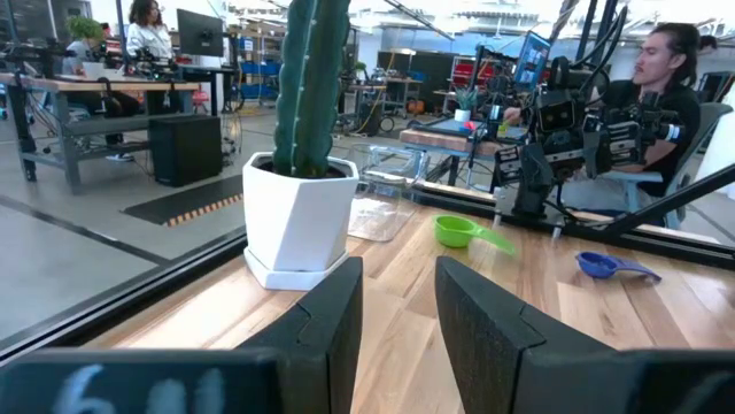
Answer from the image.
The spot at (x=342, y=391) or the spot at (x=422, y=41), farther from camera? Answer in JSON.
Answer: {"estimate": "spot at (x=422, y=41)"}
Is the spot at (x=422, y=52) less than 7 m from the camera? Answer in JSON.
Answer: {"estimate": true}
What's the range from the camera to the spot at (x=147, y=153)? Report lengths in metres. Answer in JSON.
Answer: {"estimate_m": 4.05}
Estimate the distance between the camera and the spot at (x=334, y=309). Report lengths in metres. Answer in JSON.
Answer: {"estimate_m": 0.07}
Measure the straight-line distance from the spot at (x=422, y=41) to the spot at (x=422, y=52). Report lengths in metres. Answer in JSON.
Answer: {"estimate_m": 0.13}
